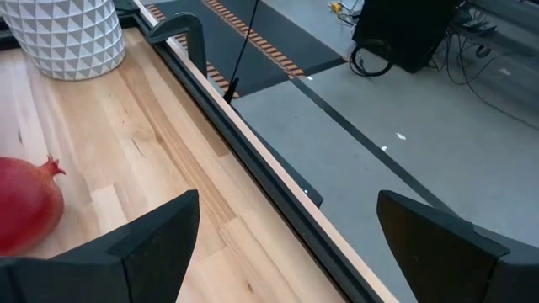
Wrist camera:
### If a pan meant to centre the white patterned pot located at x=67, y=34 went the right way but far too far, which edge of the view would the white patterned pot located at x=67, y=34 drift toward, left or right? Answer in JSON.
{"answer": "right"}

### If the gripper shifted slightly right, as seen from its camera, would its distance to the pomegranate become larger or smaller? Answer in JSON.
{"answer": "larger"}

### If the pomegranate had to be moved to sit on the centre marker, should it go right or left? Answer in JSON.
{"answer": "right"}

